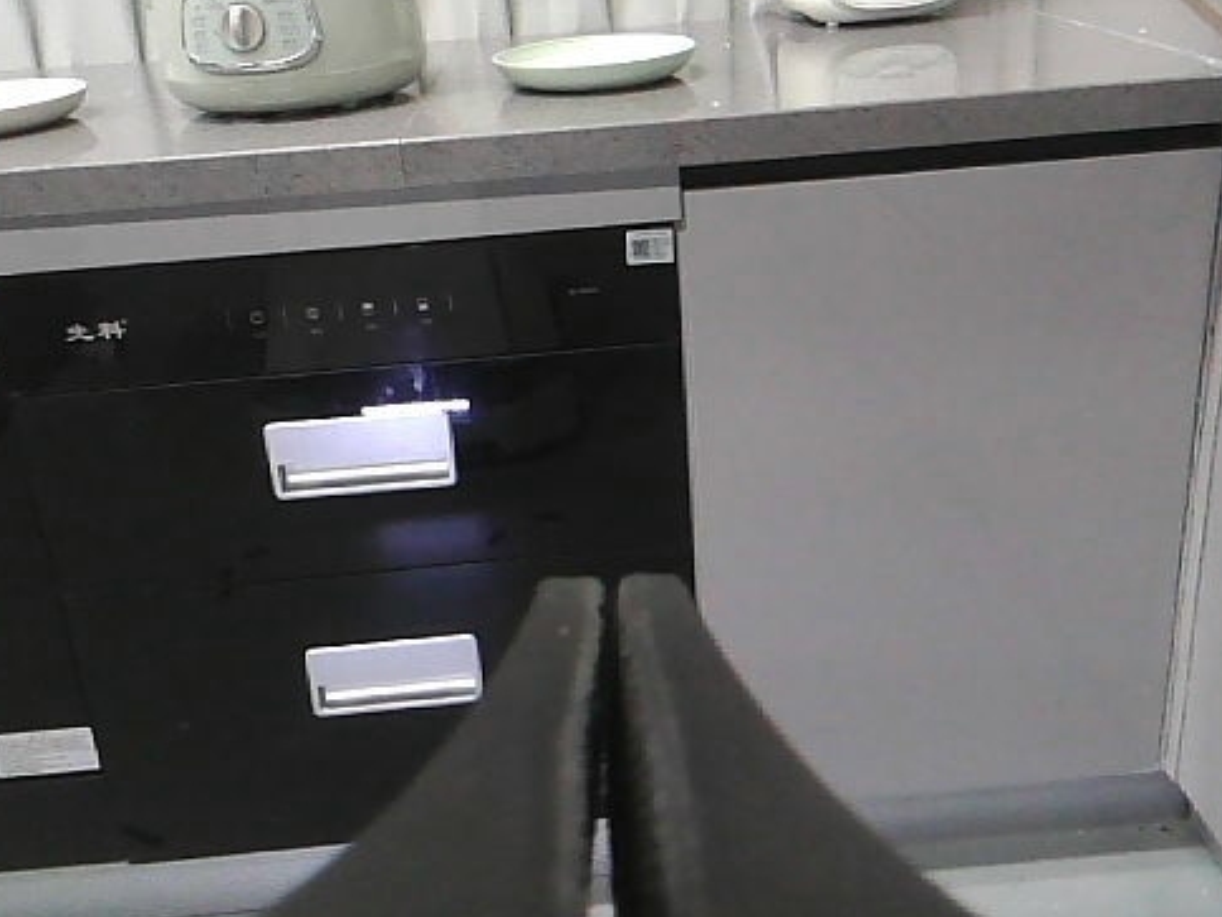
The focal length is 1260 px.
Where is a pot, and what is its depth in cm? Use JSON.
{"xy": [286, 31], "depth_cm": 108.6}
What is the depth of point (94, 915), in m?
1.338
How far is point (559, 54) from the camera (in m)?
1.281
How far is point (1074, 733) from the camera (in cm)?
129.1
